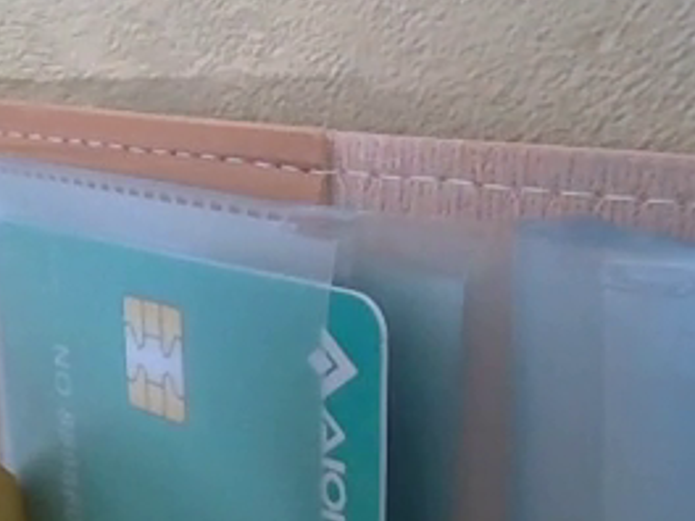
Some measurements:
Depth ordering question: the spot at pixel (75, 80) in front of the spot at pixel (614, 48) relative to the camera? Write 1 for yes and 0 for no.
0
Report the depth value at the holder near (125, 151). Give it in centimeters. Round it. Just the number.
10
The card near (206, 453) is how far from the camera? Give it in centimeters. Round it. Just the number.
9
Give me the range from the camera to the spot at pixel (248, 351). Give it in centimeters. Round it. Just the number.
9
